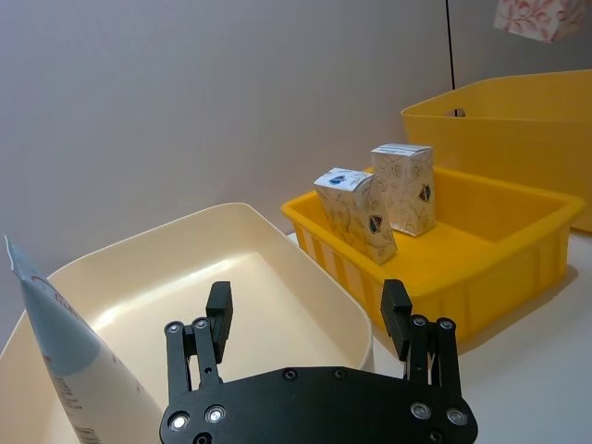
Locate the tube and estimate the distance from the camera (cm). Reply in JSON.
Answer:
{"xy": [65, 365], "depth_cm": 18.3}

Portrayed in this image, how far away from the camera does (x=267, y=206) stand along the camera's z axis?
50.8 centimetres

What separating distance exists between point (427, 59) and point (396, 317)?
0.495m

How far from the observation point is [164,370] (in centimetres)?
34.0

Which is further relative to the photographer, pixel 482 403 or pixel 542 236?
pixel 542 236

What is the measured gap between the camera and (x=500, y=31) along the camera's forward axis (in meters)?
0.574

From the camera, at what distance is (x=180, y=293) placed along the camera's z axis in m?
0.449

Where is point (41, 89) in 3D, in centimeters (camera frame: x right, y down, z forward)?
(-25.9, -13.7, 36.7)

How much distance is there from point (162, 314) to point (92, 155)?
0.196m

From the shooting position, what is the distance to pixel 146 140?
0.421 m

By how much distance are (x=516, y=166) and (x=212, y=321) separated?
36.8 centimetres

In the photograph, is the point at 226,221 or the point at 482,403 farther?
the point at 226,221

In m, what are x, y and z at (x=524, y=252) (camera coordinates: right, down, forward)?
(0.162, 0.021, 0.254)

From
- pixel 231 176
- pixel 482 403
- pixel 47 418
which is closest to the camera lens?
pixel 482 403

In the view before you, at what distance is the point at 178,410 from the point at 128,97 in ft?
1.236

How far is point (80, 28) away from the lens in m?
0.364

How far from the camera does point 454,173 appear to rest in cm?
39.5

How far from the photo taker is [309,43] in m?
0.460
